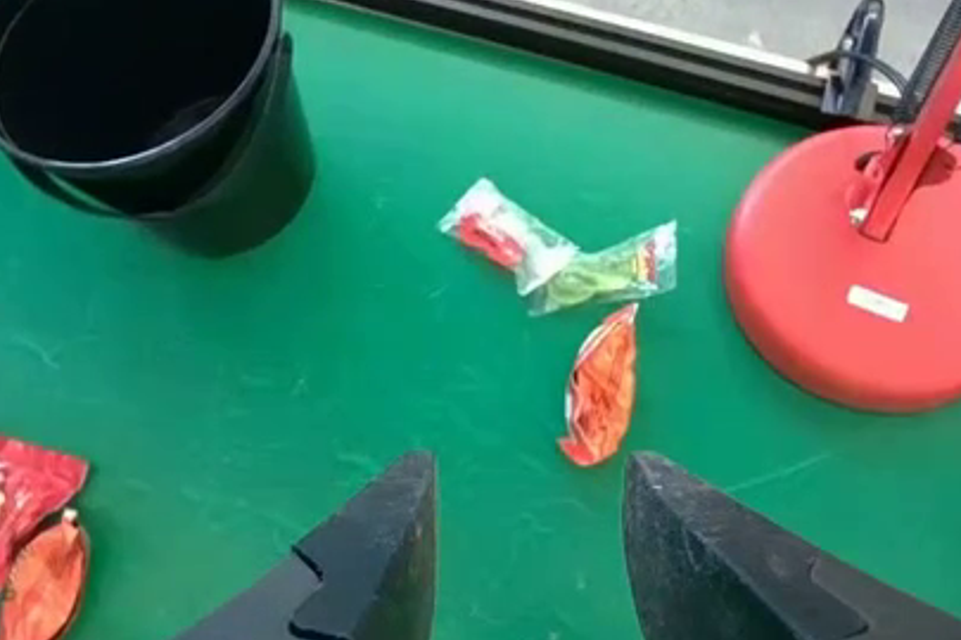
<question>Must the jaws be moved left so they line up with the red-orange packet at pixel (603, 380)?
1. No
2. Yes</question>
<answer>1. No</answer>
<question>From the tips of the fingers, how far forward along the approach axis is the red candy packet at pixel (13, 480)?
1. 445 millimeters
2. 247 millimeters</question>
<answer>2. 247 millimeters</answer>
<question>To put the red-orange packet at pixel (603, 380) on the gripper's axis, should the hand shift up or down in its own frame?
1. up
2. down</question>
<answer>2. down</answer>
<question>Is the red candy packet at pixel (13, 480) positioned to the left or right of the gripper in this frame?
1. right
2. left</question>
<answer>2. left</answer>
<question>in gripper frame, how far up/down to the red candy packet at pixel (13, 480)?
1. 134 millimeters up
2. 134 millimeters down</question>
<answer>2. 134 millimeters down</answer>
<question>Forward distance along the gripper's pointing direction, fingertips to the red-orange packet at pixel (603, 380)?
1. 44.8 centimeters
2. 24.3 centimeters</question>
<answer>2. 24.3 centimeters</answer>
